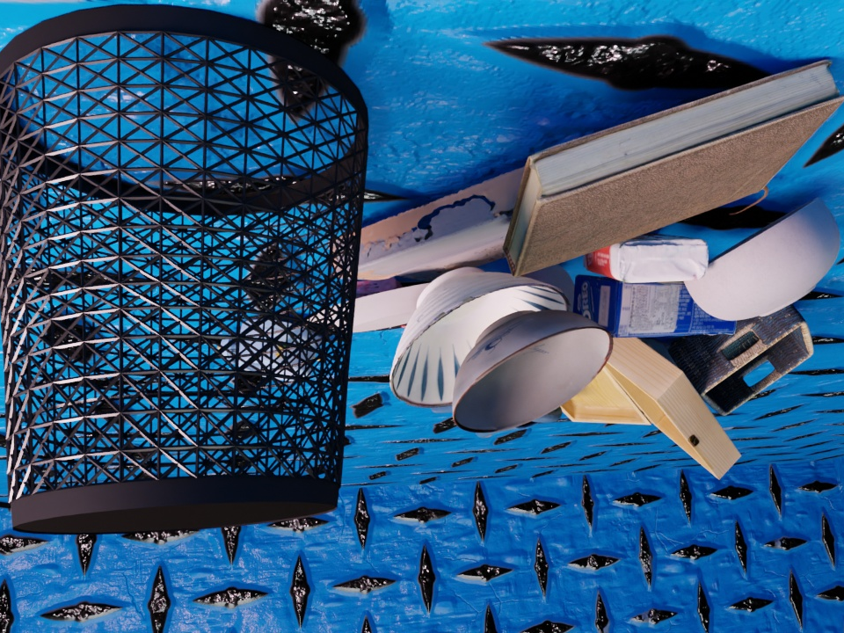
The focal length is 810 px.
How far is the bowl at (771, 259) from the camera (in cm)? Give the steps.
Edge pixels: (698, 307), (837, 224)
Actual span ≈ 14.0 cm
Span in pixels = sqrt((837 - 698)^2 + (307 - 224)^2) = 162 px
Distance = focal length * actual span / span in pixels = 810 * 14.0 / 162 = 70.0 cm
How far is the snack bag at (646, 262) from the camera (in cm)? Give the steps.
Edge pixels: (584, 259), (708, 259)
Actual span ≈ 10.7 cm
Span in pixels = 708 - 584 = 124 px
Distance = focal length * actual span / span in pixels = 810 * 10.7 / 124 = 69.9 cm
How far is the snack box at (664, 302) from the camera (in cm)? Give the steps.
Edge pixels: (573, 308), (735, 322)
Actual span ≈ 16.4 cm
Span in pixels = sqrt((735 - 573)^2 + (322 - 308)^2) = 163 px
Distance = focal length * actual span / span in pixels = 810 * 16.4 / 163 = 81.5 cm
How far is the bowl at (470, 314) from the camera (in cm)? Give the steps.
Edge pixels: (397, 397), (541, 281)
Actual span ≈ 17.0 cm
Span in pixels = sqrt((541 - 397)^2 + (397 - 281)^2) = 185 px
Distance = focal length * actual span / span in pixels = 810 * 17.0 / 185 = 74.4 cm
